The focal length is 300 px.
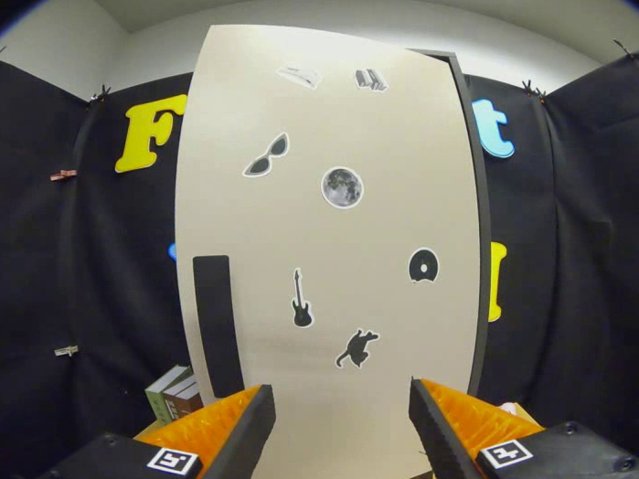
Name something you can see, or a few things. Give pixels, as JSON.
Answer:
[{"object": "long black vertical handle", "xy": [218, 324]}]

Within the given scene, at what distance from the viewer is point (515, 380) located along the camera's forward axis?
24.25 inches

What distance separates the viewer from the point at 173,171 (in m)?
0.68

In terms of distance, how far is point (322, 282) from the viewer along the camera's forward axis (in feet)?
0.82

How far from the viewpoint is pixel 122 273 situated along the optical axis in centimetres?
63.5

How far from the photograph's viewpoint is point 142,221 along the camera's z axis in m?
0.66

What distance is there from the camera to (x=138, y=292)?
639 millimetres
